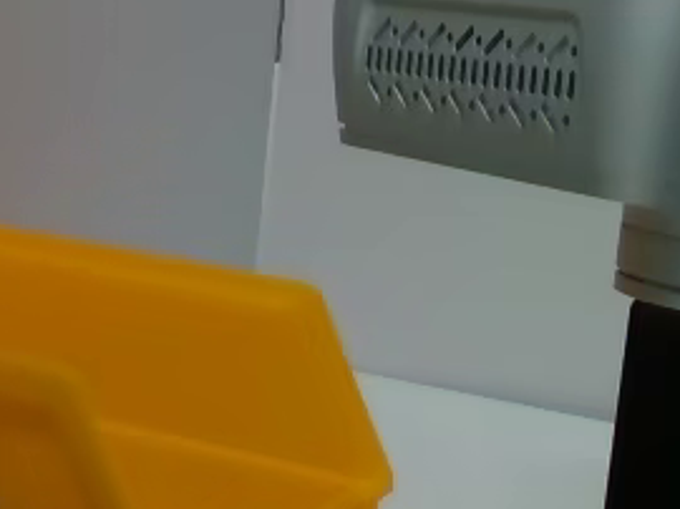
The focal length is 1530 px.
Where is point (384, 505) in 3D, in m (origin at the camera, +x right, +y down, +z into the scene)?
(0.019, 0.109, 0.667)

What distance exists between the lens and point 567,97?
0.285 metres

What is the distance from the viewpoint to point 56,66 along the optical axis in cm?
67.8

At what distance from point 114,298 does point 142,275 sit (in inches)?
0.51

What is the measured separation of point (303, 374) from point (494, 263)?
34.0 cm

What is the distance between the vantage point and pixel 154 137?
2.500ft

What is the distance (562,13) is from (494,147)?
0.031 meters

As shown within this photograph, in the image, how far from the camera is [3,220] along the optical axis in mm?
663

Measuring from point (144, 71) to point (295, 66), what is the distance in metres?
0.134

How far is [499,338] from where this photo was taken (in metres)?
0.842

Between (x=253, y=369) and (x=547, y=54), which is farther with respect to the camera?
(x=253, y=369)

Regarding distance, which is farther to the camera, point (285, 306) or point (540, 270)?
point (540, 270)

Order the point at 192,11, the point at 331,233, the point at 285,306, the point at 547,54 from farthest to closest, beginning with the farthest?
the point at 331,233 → the point at 192,11 → the point at 285,306 → the point at 547,54

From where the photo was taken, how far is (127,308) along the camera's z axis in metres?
0.533

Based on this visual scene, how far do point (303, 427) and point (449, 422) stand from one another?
0.292 metres

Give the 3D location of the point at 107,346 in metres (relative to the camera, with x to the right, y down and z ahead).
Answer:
(-0.079, 0.032, 0.538)

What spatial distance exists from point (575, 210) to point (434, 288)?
92mm

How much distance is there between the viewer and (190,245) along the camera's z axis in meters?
0.811

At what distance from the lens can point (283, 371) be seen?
51.3 centimetres

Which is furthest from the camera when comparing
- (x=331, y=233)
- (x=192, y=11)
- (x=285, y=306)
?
(x=331, y=233)

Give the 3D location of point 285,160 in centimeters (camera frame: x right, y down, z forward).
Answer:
(-3.0, -5.3, 86.7)

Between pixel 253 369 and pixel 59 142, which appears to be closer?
pixel 253 369

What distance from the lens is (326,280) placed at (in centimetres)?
87.1
